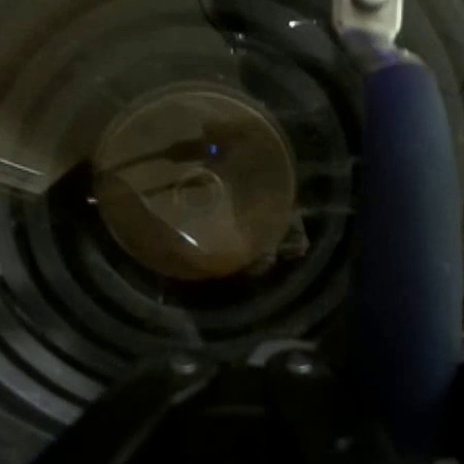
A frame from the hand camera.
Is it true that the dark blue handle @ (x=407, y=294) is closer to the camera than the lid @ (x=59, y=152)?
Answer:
yes
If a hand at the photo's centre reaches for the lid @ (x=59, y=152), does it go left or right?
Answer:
left
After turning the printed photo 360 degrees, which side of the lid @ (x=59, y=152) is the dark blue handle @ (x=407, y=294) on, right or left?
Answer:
right
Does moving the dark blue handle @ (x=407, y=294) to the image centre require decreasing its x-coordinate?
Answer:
yes
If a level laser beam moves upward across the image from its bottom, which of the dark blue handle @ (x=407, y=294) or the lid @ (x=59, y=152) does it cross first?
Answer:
the dark blue handle
